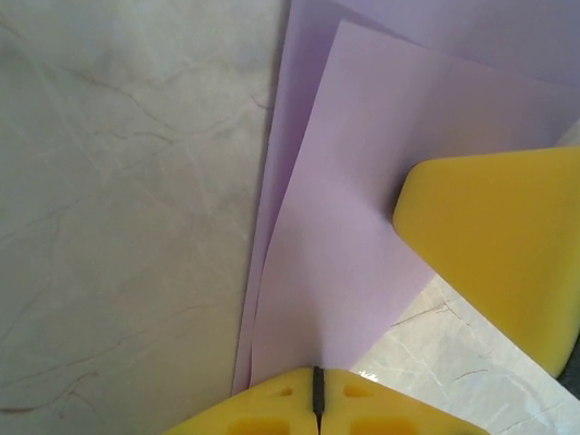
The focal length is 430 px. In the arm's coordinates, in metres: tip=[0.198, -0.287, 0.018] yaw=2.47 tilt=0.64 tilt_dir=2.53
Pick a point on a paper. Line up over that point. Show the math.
Paper: at (533, 23)
Where the gripper would land: (311, 385)
Error right in the picture: about 0.060 m
Error up in the picture: about 0.074 m
Picture right, in the arm's axes = (cos(yaw), sin(yaw)) = (cos(2.47), sin(2.47)) = (-0.783, 0.622)
Picture up, in the arm's axes = (-sin(yaw), cos(yaw)) = (-0.622, -0.783)
Move = error right * picture right + error up * picture up = 0.060 * (-0.783, 0.622) + 0.074 * (-0.622, -0.783) = (-0.093, -0.021) m
New position = tip + move = (0.198, -0.287) + (-0.093, -0.021) = (0.105, -0.308) m
Distance to move = sqrt((-0.093)^2 + (-0.021)^2) = 0.095 m
Lined up already (within 0.02 m)? 0.095 >= 0.02, so no
